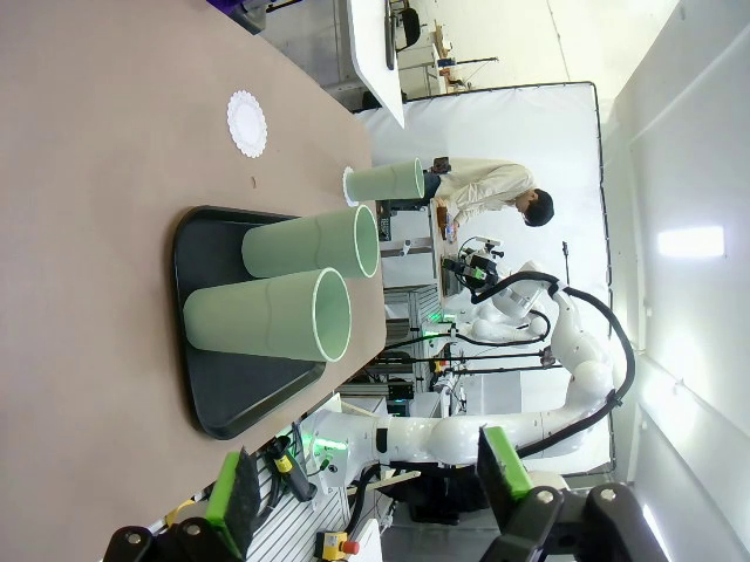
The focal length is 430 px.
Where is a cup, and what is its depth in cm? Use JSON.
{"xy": [295, 316], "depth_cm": 35.3}
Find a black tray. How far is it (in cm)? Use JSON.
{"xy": [236, 389], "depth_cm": 50.6}
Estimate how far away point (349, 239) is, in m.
0.47
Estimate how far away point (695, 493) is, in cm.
223.4
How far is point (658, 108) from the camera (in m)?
2.71
